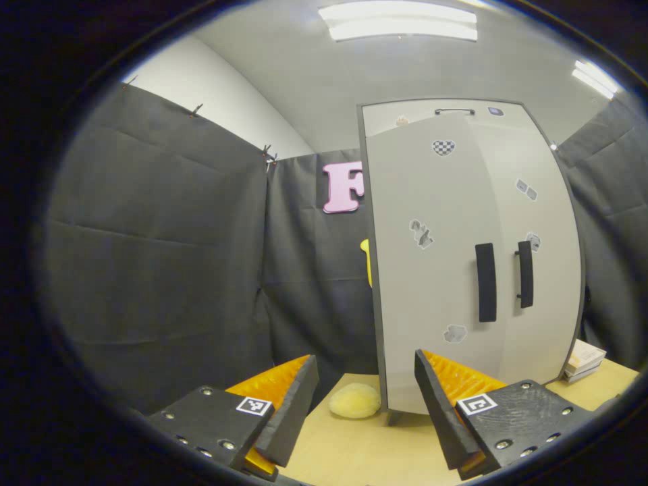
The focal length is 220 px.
Report the depth difference of pixel (353, 166) with respect to pixel (287, 340).
Answer: 18.2 centimeters
Is pixel (385, 295) nearer to the point the photo was taken from than pixel (258, 220)?
Answer: yep
Checking: how far is pixel (371, 318) from my camera right now?
Answer: 87.6 centimeters
How far does the camera sit from pixel (320, 239)?
Answer: 103.4 centimeters
Estimate the distance between the camera and pixel (311, 239).
Answer: 104.4 centimeters
